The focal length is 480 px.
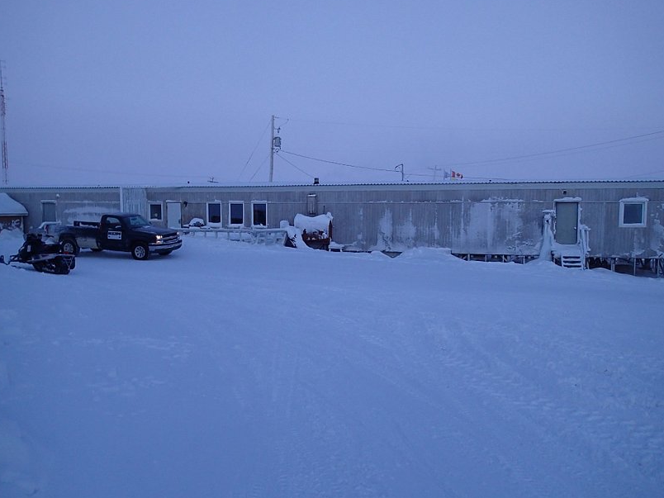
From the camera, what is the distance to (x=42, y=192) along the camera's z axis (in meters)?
28.6

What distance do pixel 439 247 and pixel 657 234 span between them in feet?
29.0

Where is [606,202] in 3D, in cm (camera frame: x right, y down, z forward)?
(1168, -197, 2072)

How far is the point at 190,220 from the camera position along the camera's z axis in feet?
85.6

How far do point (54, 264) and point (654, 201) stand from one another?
881 inches

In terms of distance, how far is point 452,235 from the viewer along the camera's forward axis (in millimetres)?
22135

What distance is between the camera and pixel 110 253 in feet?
63.4

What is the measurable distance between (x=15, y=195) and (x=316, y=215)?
64.5ft

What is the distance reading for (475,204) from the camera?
21.8 m

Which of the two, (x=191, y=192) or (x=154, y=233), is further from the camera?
(x=191, y=192)

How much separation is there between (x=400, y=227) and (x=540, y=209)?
6101 millimetres

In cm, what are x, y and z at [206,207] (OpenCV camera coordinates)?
(-679, -224, 2594)

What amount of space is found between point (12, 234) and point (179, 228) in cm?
1085

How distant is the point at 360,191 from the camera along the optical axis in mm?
23249

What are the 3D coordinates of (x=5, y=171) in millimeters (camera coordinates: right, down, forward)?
(-25263, -6006, 36652)

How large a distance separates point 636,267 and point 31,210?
3293 centimetres

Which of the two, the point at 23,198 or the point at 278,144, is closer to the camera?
the point at 23,198

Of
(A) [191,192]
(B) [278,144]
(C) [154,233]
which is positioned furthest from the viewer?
(B) [278,144]

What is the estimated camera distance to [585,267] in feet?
66.6

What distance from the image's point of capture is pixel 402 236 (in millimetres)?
22774

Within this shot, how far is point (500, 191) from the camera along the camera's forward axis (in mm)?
21571

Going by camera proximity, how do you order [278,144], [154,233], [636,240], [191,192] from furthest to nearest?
[278,144] > [191,192] > [636,240] > [154,233]

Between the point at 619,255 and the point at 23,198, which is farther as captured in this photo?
the point at 23,198
